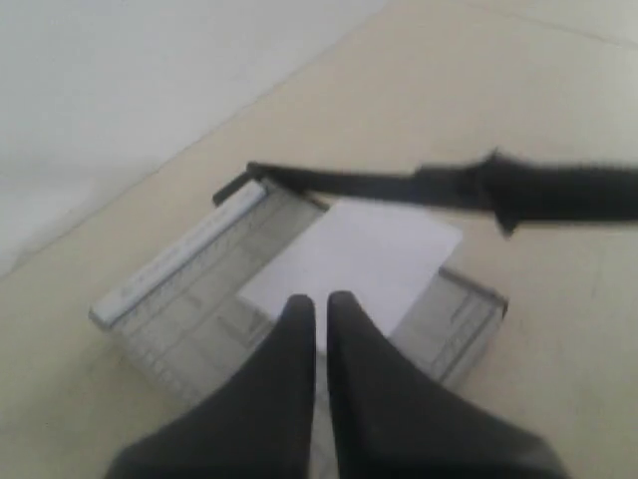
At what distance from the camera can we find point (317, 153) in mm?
484

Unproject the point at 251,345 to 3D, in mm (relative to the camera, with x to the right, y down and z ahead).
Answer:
(-43, 83, 320)

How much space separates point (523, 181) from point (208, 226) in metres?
0.238

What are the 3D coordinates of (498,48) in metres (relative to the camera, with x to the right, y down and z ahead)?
(0.208, -0.193, 0.566)

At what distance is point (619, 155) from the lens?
438 millimetres

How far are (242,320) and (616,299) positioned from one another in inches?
10.28

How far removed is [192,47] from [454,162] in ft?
0.868

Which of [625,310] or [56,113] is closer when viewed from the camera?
[625,310]

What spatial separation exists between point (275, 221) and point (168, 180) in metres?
0.154

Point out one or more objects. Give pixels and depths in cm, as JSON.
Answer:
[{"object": "cutter blade", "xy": [448, 186], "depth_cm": 26.5}, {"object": "grey gridded board", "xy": [189, 288], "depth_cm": 35.6}]

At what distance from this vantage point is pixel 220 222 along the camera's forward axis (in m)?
0.385

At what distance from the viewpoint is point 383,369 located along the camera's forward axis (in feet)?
0.265

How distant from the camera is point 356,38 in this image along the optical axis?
2.021ft

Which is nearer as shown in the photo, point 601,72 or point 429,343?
point 429,343

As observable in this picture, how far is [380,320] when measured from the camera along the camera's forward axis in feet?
1.054

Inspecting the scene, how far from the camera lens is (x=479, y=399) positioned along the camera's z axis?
310 millimetres

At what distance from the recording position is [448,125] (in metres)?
0.487

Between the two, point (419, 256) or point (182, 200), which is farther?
point (182, 200)
